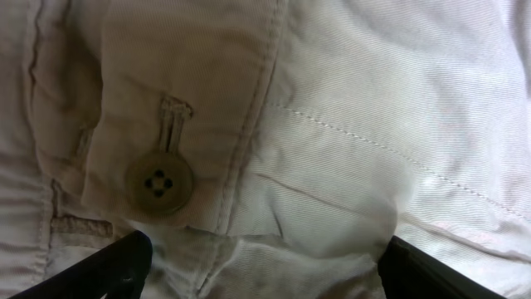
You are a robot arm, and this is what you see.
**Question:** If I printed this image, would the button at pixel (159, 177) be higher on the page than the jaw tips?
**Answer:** Yes

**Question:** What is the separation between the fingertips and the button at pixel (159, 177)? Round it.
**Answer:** Approximately 4 centimetres

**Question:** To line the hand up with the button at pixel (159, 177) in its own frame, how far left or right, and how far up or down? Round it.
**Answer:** 4 centimetres left, then 2 centimetres up

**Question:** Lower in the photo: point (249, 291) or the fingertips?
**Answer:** Point (249, 291)

